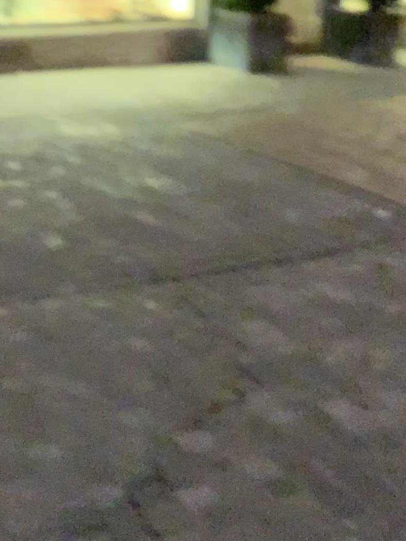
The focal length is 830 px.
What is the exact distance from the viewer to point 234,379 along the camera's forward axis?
2.67 m

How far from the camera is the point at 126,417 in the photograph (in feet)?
7.90

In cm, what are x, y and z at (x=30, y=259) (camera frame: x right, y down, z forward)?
(-74, -5, 352)

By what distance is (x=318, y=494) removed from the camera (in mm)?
2119

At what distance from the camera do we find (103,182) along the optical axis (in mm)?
4620

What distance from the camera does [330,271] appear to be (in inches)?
142

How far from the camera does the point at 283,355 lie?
2842 mm

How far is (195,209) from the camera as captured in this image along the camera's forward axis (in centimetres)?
429

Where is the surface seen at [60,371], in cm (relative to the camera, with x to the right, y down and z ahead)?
(-45, 32, 264)

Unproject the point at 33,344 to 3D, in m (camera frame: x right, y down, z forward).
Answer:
(-0.57, 0.25, 2.81)

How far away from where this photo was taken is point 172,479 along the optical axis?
215 cm

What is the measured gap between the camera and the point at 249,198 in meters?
4.51
